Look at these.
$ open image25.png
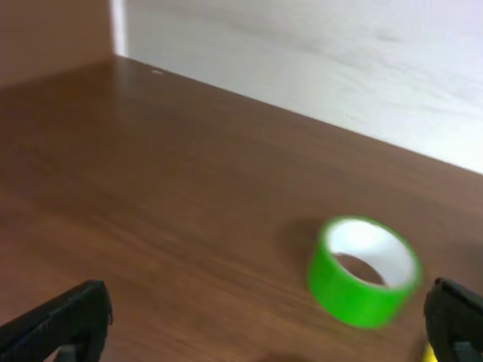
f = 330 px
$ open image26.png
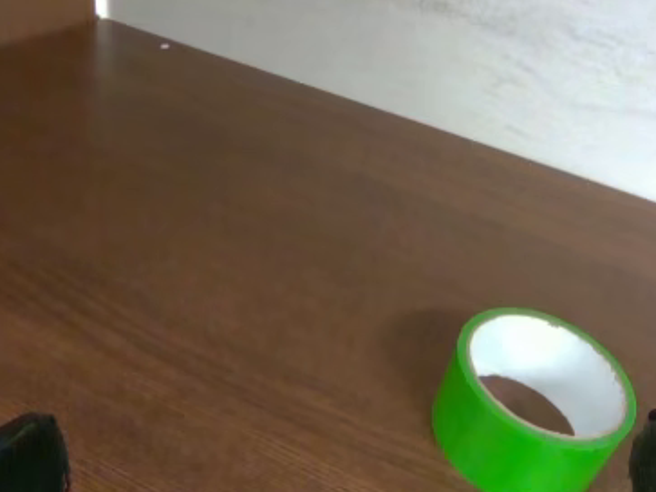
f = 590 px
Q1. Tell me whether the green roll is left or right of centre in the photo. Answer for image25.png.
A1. right

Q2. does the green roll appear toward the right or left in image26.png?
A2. right

